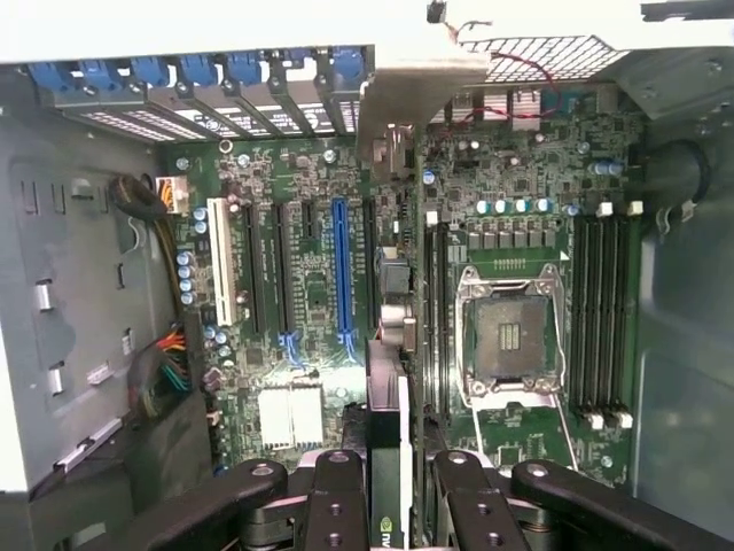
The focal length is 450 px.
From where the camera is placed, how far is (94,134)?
9.31 inches

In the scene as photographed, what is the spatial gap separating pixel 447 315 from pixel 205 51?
222 mm

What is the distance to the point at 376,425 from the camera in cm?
11.9

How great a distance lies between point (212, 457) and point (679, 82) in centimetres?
36.6

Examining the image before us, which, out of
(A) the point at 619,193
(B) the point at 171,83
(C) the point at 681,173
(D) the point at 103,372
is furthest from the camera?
(A) the point at 619,193

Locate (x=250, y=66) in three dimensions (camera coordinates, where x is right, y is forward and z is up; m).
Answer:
(-0.047, 0.182, 0.087)

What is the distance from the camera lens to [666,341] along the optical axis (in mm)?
288

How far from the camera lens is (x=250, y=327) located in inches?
12.59

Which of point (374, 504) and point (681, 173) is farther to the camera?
point (681, 173)

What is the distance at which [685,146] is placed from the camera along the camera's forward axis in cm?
25.8

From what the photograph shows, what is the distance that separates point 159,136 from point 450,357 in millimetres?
239

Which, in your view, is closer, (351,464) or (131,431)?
(351,464)

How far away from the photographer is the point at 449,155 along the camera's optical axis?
0.302 metres

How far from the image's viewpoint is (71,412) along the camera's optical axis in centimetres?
21.0

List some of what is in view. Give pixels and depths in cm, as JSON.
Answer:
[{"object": "gpu", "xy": [388, 459], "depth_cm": 11.7}, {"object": "motherboard", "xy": [304, 344], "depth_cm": 32.1}, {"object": "CPU socket", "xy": [512, 333], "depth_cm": 31.8}]

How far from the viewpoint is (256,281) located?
1.025 ft

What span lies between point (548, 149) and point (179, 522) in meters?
0.301

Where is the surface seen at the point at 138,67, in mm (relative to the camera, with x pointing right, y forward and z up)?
(-92, 181, 87)
